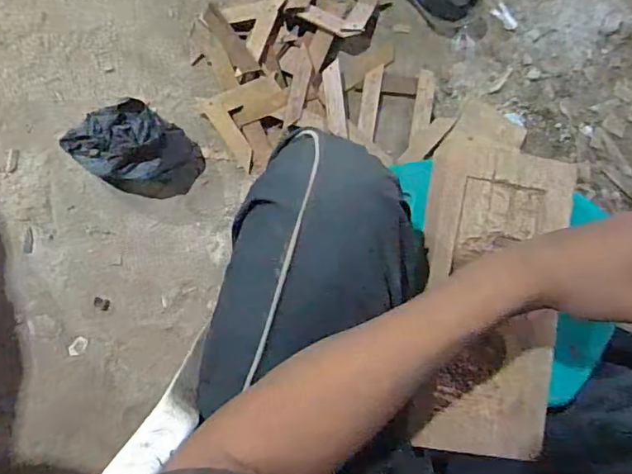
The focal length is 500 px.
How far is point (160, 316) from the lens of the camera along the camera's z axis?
0.963 meters

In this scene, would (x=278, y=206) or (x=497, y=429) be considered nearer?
(x=278, y=206)

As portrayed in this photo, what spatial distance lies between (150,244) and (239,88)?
35.3 cm

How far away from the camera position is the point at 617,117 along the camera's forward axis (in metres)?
1.133

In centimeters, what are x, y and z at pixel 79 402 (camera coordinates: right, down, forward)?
(-44.2, 31.0, 92.2)

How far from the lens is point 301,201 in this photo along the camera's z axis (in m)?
0.362

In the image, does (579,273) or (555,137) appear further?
(555,137)

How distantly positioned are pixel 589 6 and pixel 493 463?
114.5 cm

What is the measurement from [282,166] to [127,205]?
668 millimetres

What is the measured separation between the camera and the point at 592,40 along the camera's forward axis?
3.863ft

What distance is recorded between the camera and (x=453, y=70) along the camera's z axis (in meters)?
1.118

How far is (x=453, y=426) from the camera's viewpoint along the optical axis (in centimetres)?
47.0

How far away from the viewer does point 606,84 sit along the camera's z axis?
1.151 m

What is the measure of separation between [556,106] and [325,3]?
1.843 ft

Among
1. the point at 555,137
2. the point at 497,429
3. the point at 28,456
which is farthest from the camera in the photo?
the point at 555,137

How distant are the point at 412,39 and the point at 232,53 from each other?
39.6 cm

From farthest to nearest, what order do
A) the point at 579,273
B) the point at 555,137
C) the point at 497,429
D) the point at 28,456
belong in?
the point at 555,137 > the point at 28,456 > the point at 497,429 > the point at 579,273

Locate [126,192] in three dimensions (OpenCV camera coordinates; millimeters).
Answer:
(-367, -85, 969)

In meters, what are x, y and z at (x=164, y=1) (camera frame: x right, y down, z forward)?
(-0.304, -0.473, 1.020)

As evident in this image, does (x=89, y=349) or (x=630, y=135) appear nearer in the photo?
(x=89, y=349)

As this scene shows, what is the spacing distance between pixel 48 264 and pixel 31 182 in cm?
16.1

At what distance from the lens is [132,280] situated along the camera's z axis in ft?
3.148

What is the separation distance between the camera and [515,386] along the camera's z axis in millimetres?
486
